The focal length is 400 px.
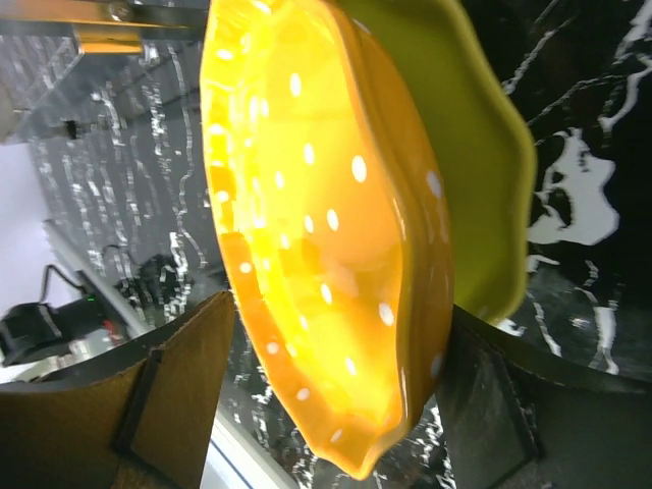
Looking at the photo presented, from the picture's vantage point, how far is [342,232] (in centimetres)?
15.4

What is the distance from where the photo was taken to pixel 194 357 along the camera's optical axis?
0.107 m

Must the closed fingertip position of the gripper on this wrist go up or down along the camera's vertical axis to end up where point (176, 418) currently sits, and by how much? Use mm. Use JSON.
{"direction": "down", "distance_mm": 21}

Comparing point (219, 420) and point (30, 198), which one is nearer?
point (219, 420)

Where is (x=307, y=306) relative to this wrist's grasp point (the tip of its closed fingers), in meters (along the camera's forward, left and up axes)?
(0.053, 0.010, -0.010)

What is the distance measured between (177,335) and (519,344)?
0.082 meters

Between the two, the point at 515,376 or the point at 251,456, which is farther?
the point at 251,456

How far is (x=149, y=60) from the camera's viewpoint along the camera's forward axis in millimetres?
306

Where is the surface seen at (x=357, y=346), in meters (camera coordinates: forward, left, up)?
(0.164, -0.011, -0.040)

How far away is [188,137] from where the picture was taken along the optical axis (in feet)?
0.992

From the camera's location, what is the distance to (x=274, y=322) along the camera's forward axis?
234mm

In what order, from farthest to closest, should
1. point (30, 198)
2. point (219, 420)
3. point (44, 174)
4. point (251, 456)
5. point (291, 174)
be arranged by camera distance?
point (30, 198) → point (44, 174) → point (219, 420) → point (251, 456) → point (291, 174)

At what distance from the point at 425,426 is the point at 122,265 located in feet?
1.534

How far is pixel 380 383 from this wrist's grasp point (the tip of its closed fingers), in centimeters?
3.8

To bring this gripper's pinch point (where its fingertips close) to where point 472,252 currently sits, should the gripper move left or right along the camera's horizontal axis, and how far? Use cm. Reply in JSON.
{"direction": "right", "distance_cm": 5.5}

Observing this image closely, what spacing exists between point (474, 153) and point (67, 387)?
13.0 cm

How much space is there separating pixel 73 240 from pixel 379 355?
29.20 inches

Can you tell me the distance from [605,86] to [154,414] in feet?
0.497

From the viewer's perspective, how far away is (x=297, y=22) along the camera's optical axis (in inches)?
5.49

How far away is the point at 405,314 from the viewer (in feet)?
0.308

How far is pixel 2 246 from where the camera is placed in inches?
32.48

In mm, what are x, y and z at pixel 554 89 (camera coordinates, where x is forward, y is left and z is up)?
(129, -74, 52)

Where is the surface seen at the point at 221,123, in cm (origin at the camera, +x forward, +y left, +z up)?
(21.7, 5.9, 6.8)

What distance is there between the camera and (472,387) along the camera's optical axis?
0.096 meters

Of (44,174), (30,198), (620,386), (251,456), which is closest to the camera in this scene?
(620,386)

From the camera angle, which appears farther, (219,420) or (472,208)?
(219,420)

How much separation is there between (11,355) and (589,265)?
0.741m
